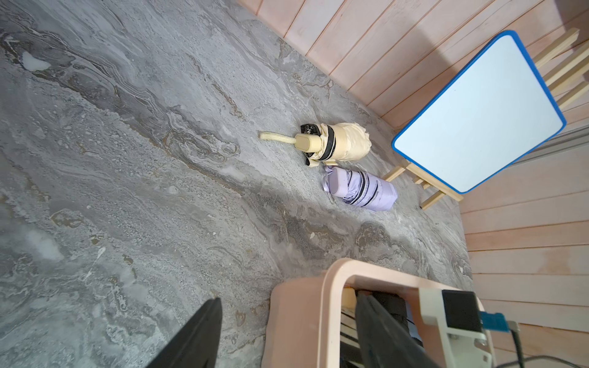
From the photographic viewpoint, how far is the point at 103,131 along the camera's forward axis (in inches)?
9.00

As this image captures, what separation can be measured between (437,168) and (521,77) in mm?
177

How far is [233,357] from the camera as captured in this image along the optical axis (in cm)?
23.4

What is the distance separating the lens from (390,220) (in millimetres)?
462

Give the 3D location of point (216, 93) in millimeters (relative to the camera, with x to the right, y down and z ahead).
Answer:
(-113, -137, 317)

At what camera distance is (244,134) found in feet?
1.063

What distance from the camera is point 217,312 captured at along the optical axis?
0.290 ft

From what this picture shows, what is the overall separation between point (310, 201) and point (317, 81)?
0.879 ft

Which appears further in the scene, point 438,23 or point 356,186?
point 438,23

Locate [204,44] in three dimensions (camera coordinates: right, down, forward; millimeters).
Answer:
(-136, -218, 332)

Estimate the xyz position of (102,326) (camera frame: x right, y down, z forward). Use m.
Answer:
(-0.170, 0.118, 0.187)

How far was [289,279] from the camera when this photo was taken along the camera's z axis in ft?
0.973

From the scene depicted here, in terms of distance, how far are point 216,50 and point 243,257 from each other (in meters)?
0.313

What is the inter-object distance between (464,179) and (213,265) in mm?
554

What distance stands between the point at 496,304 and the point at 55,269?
36.43 inches

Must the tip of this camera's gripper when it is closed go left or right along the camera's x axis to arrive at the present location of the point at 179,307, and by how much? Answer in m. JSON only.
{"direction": "left", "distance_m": 0.118}

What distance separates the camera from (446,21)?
1.347 ft

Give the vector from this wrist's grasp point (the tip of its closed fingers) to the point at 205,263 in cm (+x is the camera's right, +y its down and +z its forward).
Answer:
(-10.0, 3.3, 15.1)

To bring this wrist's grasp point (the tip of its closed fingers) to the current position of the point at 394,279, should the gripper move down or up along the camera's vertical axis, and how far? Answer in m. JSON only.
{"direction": "down", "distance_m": 0.032}

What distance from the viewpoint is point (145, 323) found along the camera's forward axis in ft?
0.666

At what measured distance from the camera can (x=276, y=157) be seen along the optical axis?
1.132 ft

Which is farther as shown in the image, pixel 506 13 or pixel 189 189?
pixel 506 13

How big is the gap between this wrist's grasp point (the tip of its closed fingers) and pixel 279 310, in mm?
161

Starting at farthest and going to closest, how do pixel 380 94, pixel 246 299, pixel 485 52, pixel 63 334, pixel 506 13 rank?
pixel 380 94
pixel 506 13
pixel 485 52
pixel 246 299
pixel 63 334

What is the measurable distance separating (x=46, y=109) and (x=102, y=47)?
0.322 feet

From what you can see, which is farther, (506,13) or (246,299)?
(506,13)

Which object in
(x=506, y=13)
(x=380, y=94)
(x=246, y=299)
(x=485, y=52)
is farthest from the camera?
(x=380, y=94)
